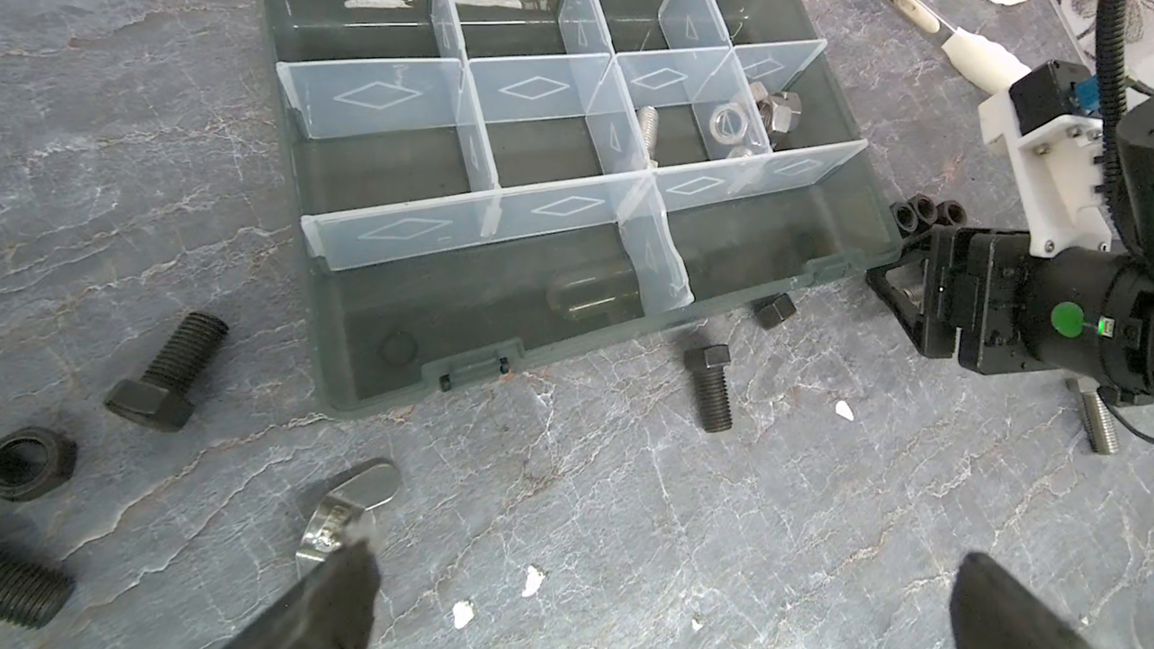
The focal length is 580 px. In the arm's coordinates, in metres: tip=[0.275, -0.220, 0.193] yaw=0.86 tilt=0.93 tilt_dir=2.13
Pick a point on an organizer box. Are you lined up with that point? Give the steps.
Organizer box: pixel (352, 318)
Going straight down, the gripper lands at: (496, 538)
Offset right in the picture ≈ -0.072 m
Offset up in the picture ≈ 0.083 m
Picture right, in the arm's axes = (cos(yaw), sin(yaw)) = (cos(0.86), sin(0.86)) = (0.652, 0.758)
Picture up, in the arm's axes = (-sin(yaw), cos(yaw)) = (-0.758, 0.652)
Move = offset right × picture right + offset up × picture up = -0.072 × (0.652, 0.758) + 0.083 × (-0.758, 0.652) = (-0.110, 0.000) m
New position = tip + move = (0.275, -0.220) + (-0.110, 0.000) = (0.165, -0.220) m
Length of the move = √((-0.110)² + 0.000²) = 0.110 m
Lined up (within 0.02 m)? 0.110 ≥ 0.02, so no
